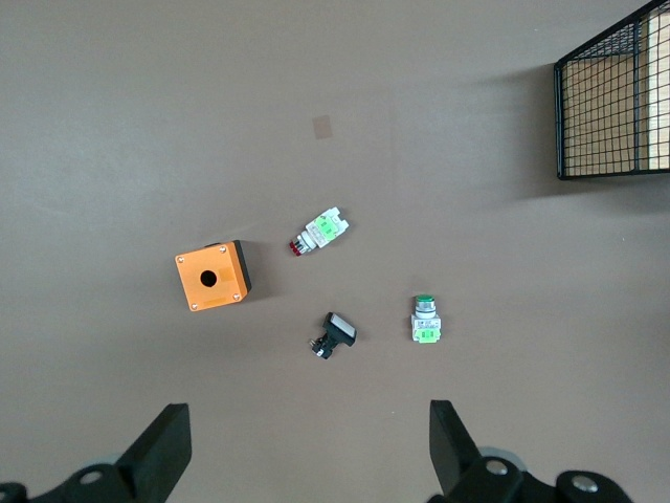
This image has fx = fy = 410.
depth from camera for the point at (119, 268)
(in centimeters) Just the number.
58.3
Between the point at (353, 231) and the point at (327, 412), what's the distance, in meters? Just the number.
0.279
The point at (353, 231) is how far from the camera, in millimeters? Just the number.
574
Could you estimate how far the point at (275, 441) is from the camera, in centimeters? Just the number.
62.4
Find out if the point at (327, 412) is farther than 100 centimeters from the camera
No
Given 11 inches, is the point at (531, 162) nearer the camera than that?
No
